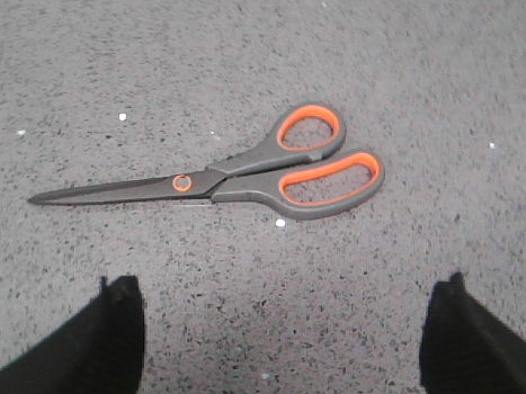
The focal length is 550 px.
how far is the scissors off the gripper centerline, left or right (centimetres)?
Left by 1.9cm

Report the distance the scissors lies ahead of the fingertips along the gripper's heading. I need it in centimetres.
19.8cm

